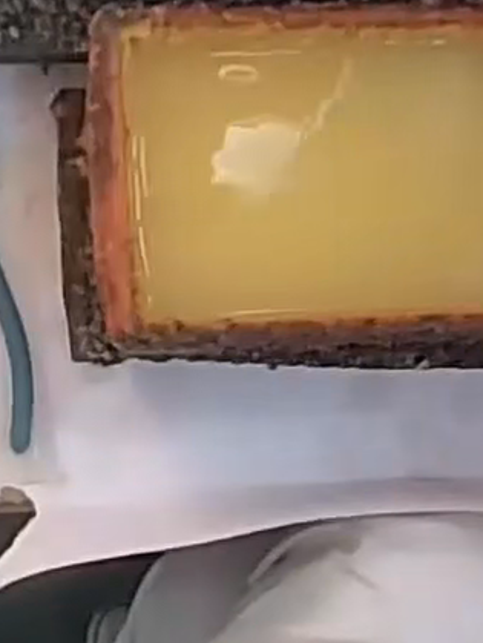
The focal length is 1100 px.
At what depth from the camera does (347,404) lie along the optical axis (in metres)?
0.491

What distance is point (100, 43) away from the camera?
1.416ft

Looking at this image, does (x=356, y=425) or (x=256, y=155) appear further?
(x=356, y=425)

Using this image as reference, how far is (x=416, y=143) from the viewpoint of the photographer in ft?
1.473

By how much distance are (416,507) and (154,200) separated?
0.163 m

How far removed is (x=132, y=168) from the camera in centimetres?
42.8

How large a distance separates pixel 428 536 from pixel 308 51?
0.199 metres

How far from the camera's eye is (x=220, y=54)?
0.441 meters

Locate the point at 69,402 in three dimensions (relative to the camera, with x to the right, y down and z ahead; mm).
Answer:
(-73, 35, 464)

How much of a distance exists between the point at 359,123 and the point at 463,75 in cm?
4.6

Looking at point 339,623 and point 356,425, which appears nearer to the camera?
point 339,623

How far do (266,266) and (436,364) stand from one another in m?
0.102

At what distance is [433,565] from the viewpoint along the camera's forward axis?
442 mm

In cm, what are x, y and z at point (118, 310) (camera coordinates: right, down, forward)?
(-4.6, -0.4, 41.4)

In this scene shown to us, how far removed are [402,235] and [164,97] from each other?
10.8 centimetres

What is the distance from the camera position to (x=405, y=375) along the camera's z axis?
0.493 meters

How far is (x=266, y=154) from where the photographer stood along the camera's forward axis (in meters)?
0.439

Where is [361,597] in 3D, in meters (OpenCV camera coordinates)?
(0.048, 0.110, 0.433)

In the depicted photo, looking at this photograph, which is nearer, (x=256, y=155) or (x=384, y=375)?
(x=256, y=155)

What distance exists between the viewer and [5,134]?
1.586 ft

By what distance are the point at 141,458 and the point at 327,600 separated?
0.098 metres
